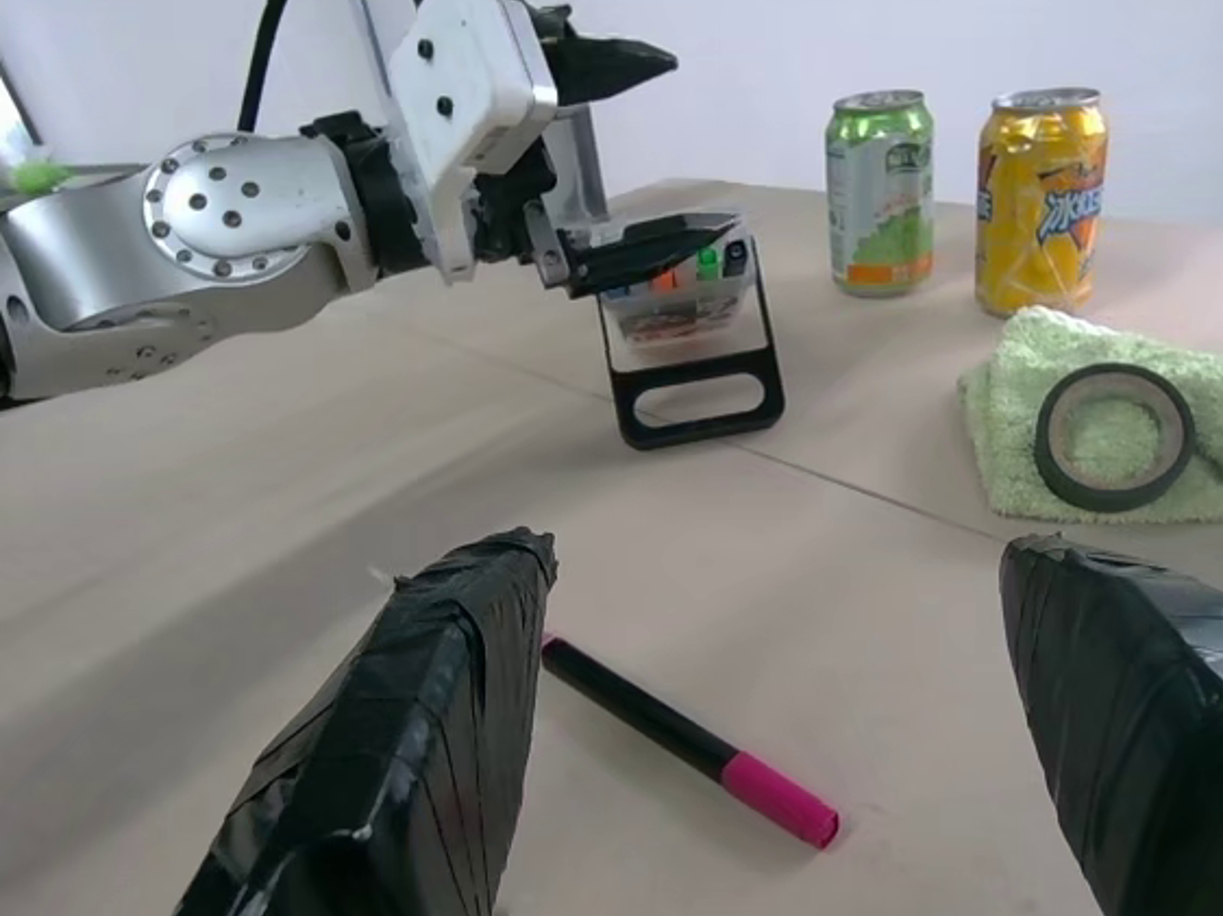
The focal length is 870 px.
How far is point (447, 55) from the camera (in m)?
0.256
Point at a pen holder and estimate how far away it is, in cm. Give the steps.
Pixel: (684, 327)
Opposite edges: (675, 268), (707, 439)
Apparent size = √((707 − 675)² + (439 − 268)²) = 174 px
True size ≈ 7.7 cm
Distance = focal length × true size ÷ apparent size = 870 × 7.7 ÷ 174 = 38.5 cm
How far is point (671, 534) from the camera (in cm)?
34.4
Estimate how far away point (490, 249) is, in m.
0.340
